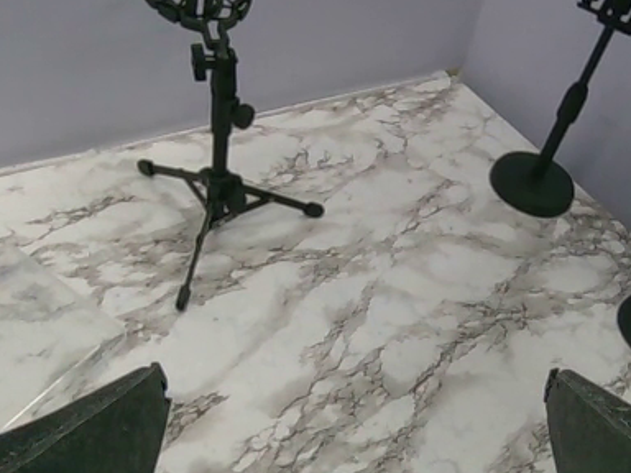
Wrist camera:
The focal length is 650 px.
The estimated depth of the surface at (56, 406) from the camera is 20.1 in.
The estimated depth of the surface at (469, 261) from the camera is 27.6 in.
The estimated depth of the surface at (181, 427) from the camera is 20.2 in.
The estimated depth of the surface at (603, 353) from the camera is 25.0 in.
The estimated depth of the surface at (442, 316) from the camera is 25.1 in.
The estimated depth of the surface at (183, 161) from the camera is 29.2 in.
